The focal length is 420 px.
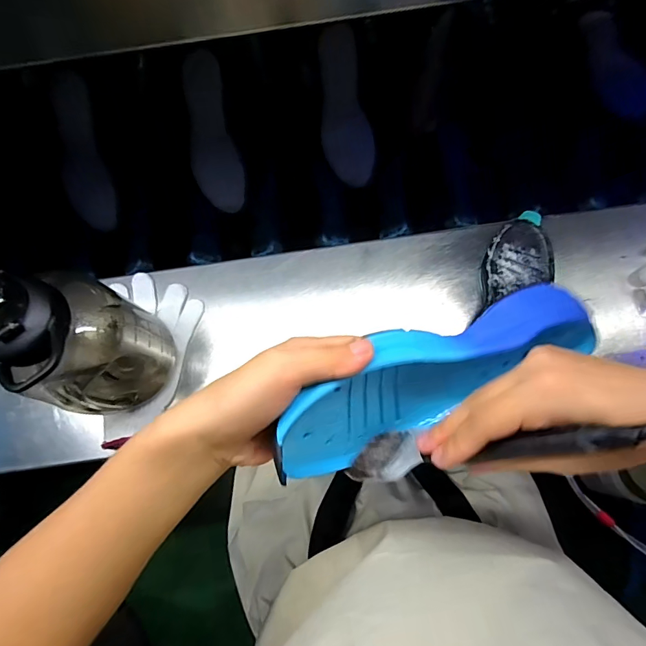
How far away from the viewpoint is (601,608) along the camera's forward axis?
23.1 centimetres

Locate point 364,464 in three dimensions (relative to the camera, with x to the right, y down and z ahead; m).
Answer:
(0.027, 0.094, 0.274)

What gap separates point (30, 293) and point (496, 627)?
41.5 centimetres

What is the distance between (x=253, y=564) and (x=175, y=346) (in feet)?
0.91

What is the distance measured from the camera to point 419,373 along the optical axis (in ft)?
0.88

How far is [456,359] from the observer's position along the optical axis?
0.857 ft

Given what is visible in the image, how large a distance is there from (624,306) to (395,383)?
0.44m

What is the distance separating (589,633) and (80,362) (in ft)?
1.44

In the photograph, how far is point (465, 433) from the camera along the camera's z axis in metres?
0.22

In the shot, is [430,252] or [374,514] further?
[430,252]

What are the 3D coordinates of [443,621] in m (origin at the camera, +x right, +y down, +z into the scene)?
(0.065, 0.160, 0.216)

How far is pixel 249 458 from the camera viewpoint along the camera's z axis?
0.782 ft

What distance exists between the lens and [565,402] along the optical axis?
193mm

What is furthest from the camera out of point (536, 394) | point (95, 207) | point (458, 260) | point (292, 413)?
point (95, 207)

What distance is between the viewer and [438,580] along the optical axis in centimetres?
24.6

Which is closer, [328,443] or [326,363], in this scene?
[326,363]

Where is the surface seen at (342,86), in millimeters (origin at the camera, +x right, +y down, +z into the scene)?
(30, -338, 631)

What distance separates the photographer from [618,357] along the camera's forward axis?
0.51 metres

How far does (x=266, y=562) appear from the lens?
0.46 m

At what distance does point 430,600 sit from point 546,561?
0.10 meters

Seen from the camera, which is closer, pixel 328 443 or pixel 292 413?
pixel 292 413

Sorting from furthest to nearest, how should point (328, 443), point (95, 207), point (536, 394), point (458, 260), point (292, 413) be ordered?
point (95, 207), point (458, 260), point (328, 443), point (292, 413), point (536, 394)

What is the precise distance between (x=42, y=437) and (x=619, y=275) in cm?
76.4
